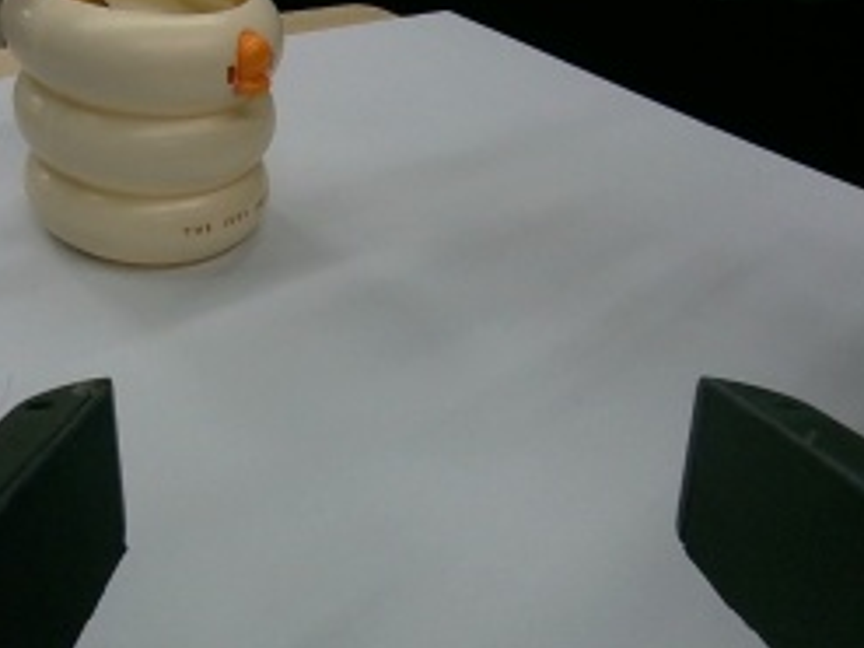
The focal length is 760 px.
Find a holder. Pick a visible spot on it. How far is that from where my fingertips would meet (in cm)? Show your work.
Where the fingertips would meet: at (407, 419), depth ≈ 11.4 cm
Holder: at (145, 99), depth ≈ 26.2 cm
Ahead = object depth - fingertip depth = 26.2 - 11.4 = 14.8 cm
Right of the fingertips ≈ -7.8 cm
Down from the fingertips ≈ -10.0 cm
Total distance = √(ahead² + right² + down²) = √(14.8² + (-7.8)² + (-10.0)²) = 19.5 cm
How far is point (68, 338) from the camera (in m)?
0.275
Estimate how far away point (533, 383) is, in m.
0.296
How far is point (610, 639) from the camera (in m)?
0.214
